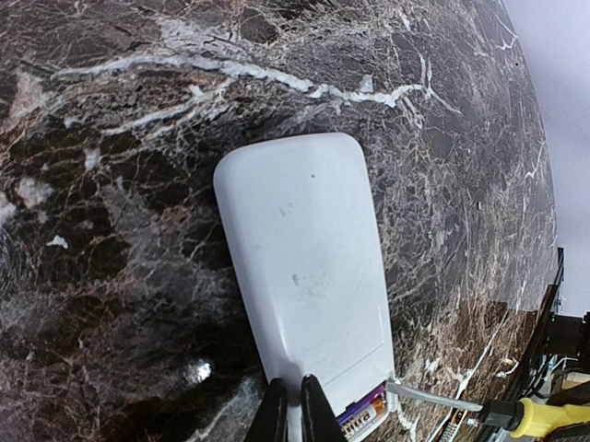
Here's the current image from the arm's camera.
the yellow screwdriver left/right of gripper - Right.
